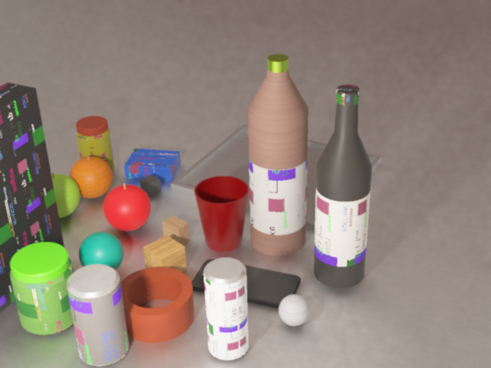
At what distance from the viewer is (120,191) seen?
124.1 cm

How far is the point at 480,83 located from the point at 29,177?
3.539ft

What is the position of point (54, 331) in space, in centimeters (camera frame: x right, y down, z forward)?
(-26.0, 20.1, 105.2)

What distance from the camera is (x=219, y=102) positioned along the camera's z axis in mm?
1685

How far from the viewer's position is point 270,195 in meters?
1.15

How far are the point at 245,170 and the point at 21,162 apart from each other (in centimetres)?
47.1

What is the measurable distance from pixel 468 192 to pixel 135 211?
22.76 inches

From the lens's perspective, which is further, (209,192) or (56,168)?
(56,168)

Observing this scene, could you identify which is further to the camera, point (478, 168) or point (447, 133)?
point (447, 133)

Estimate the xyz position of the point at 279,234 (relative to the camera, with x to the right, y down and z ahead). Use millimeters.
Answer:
(52, 78, 1181)

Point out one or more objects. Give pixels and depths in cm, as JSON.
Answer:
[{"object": "box", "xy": [153, 164], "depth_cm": 140.1}, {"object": "cup", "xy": [222, 216], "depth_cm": 116.7}]

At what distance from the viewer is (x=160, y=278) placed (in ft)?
3.60

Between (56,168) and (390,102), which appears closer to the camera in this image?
(56,168)

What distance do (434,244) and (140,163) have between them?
541 mm

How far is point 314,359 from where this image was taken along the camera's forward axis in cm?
100.8

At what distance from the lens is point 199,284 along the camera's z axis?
113.2 cm

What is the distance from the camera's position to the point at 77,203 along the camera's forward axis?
1.30m

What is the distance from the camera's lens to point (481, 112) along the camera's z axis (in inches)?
63.53
